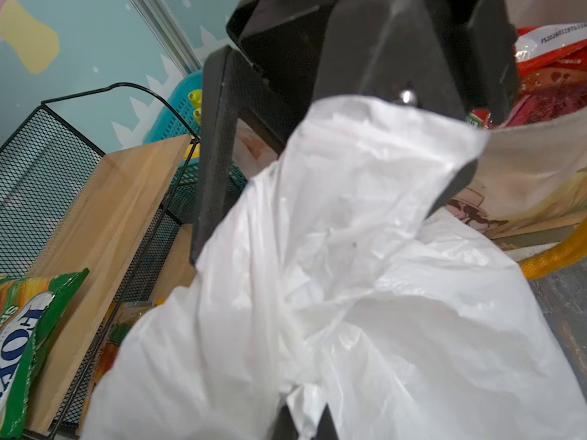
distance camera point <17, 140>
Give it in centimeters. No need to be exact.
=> roughly 44cm
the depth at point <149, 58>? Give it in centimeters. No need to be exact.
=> roughly 63cm
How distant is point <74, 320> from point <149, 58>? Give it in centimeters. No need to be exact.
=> roughly 51cm
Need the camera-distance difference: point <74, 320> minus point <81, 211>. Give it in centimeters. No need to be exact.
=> roughly -11cm
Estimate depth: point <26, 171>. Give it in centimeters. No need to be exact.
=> roughly 44cm
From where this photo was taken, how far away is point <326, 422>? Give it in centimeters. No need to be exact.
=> roughly 8cm
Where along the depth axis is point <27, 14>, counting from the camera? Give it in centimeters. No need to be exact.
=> roughly 46cm
